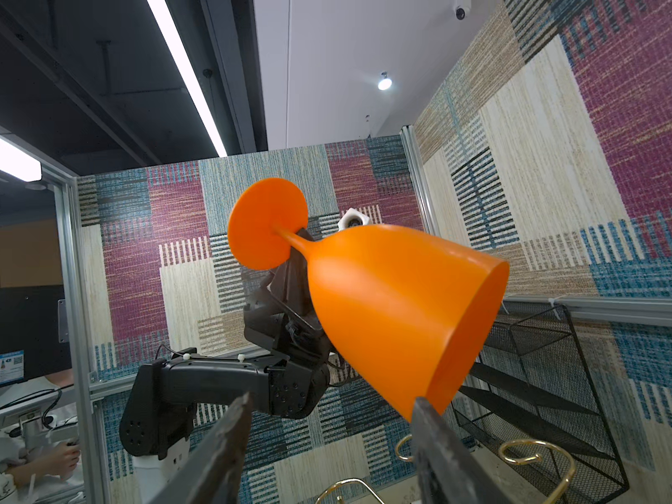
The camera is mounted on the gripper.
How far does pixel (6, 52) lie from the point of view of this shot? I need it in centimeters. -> 198.2 centimeters or so.
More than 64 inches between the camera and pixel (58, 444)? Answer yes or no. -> No
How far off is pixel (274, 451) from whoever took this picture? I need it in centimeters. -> Its depth is about 77.8 centimeters.
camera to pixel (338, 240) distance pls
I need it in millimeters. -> Depth: 161 millimeters.
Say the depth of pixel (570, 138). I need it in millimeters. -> Estimated at 491 millimeters.
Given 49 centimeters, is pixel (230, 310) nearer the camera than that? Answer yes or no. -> No
